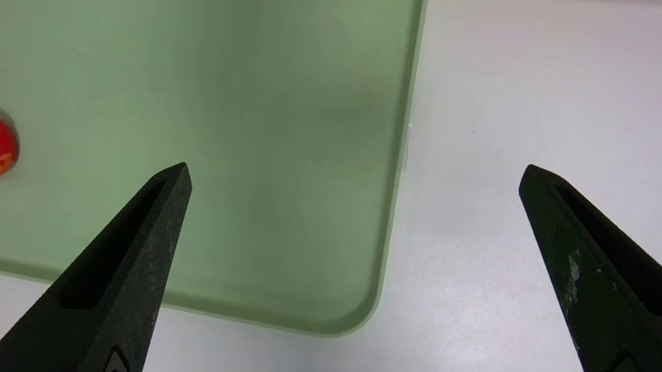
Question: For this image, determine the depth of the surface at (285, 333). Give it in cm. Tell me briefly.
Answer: From where the picture was taken, the surface at (285, 333) is about 28.5 cm away.

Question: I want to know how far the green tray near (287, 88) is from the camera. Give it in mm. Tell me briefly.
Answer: Relative to the camera, the green tray near (287, 88) sits at a depth of 280 mm.

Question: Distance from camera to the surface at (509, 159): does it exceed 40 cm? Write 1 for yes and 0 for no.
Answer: 0

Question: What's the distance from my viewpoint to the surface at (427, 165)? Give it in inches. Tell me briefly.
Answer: The camera is separated from the surface at (427, 165) by 10.8 in.

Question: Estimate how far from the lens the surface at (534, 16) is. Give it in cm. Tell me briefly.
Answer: The surface at (534, 16) is at a depth of 26.8 cm.

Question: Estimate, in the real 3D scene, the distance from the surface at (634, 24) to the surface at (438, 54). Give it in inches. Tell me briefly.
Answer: A string stretched from the surface at (634, 24) to the surface at (438, 54) would measure 4.5 in.

